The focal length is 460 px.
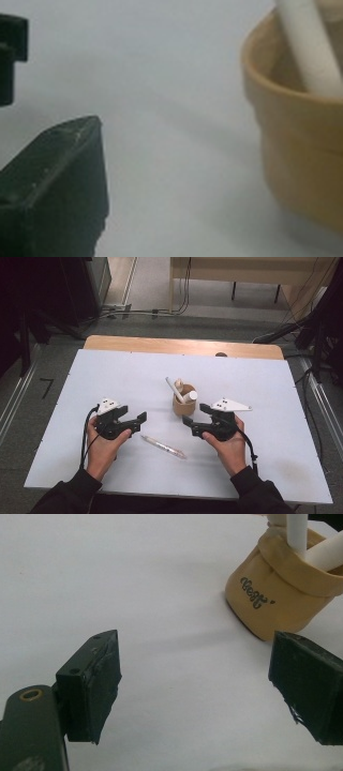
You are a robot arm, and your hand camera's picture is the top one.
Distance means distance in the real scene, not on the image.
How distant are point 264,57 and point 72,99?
0.17 meters

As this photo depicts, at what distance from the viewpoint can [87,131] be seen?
9.4cm

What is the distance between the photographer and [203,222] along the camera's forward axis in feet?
0.65

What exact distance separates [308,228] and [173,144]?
0.283 ft

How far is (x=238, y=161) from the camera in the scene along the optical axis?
0.21 metres

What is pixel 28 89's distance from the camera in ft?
1.05

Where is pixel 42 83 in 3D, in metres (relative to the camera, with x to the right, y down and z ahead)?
(-0.084, -0.030, 0.318)

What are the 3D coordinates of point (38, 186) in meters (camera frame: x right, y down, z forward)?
(-0.020, 0.009, 0.075)

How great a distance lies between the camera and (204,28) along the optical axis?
1.009ft

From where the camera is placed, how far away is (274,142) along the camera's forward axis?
147 mm

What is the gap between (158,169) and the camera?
0.746 feet

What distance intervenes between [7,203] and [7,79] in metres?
0.13

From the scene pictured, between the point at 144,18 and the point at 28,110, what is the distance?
10.7cm

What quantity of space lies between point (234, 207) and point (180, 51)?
132 mm

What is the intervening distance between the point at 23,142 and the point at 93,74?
63mm

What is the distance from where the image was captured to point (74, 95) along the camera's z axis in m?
0.30

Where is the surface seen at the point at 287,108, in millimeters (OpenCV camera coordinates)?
(33, -6, 126)

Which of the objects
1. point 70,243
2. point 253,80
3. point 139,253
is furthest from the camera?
point 139,253

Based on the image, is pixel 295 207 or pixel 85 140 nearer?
pixel 85 140

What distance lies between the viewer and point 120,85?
0.29 metres

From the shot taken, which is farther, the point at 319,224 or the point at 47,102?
the point at 47,102

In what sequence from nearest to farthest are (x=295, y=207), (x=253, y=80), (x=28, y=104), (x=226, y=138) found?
(x=253, y=80) → (x=295, y=207) → (x=226, y=138) → (x=28, y=104)

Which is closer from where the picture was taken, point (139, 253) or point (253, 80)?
point (253, 80)
